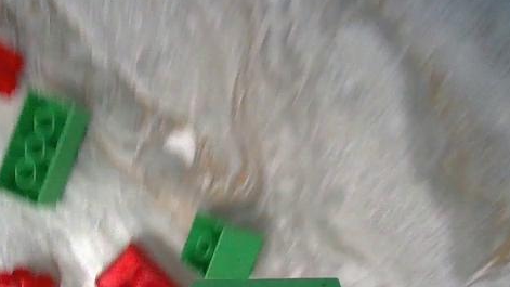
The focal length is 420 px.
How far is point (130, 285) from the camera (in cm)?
24.5
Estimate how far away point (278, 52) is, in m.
0.26
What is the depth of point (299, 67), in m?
0.25
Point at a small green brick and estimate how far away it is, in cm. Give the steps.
Position in the image: (222, 250)
Edges: (187, 239), (253, 263)
Size in the image = sqrt((253 - 187)**2 + (263 - 239)**2) = 70 px
Physical size ~ 4.1 cm
Distance from the camera = focal length * physical size / size in the image = 420 * 4.1 / 70 = 24.6 cm
